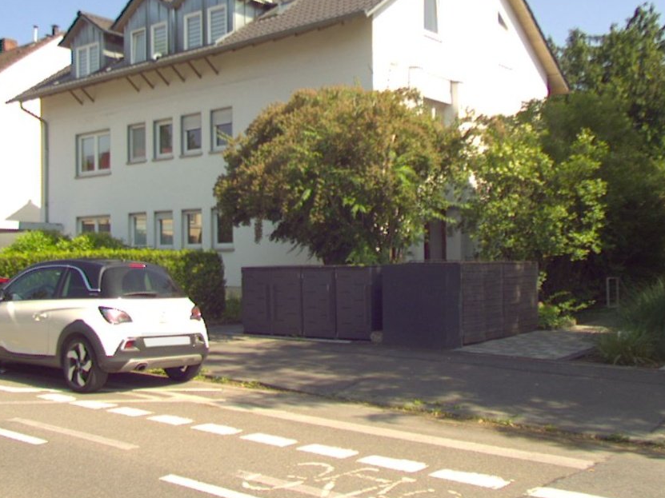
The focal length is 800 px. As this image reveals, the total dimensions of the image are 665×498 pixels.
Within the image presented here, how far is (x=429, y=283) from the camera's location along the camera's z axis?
11.6 meters

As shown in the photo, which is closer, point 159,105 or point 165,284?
point 165,284

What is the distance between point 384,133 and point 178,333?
5042 millimetres

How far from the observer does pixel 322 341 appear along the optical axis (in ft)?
36.8

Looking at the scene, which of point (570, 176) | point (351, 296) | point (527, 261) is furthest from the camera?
point (570, 176)

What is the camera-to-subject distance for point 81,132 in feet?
87.0

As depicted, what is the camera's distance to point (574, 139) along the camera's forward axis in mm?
17808

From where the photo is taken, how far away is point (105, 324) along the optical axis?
853 cm

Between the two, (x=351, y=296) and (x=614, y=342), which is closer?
(x=614, y=342)

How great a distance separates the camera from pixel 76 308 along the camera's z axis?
28.6 ft

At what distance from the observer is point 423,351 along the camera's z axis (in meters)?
10.1

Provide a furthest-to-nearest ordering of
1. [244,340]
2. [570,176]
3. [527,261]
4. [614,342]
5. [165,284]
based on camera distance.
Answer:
[570,176]
[527,261]
[244,340]
[614,342]
[165,284]

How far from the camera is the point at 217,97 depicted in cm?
2238

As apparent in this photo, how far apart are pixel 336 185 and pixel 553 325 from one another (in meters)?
3.98

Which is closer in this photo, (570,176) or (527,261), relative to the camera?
(527,261)

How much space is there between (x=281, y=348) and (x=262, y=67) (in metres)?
12.3

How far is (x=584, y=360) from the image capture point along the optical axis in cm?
947

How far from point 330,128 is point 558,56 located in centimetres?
1692

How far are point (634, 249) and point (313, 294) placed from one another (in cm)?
874

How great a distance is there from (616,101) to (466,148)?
7007 mm

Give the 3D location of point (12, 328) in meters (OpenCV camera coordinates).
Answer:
(-3.97, 0.96, 9.61)

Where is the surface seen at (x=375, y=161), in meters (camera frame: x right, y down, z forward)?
(0.66, -1.33, 12.62)

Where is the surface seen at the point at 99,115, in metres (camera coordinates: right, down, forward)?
(-7.62, -4.26, 25.56)
